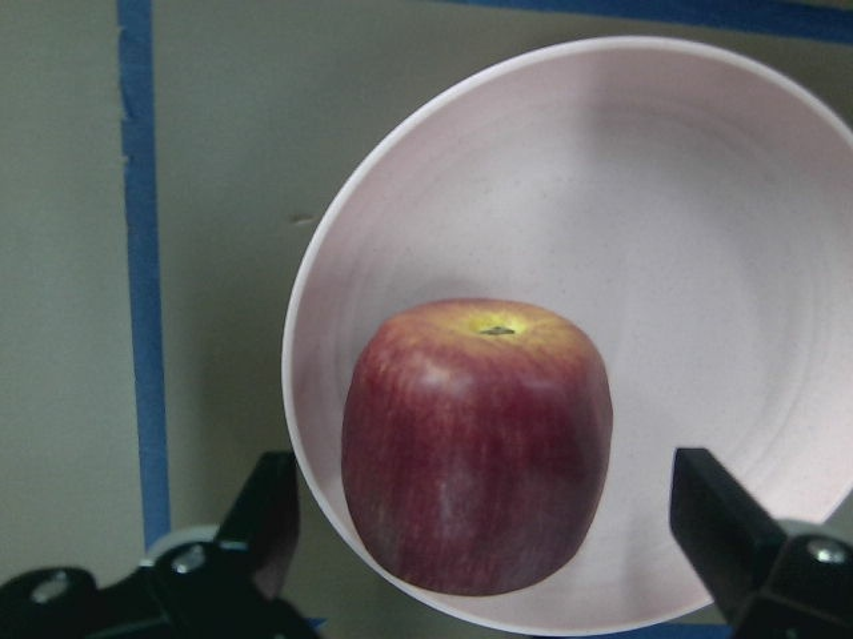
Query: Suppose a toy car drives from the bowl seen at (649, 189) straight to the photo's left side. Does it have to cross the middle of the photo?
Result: yes
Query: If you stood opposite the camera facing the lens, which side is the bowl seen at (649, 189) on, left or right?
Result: left
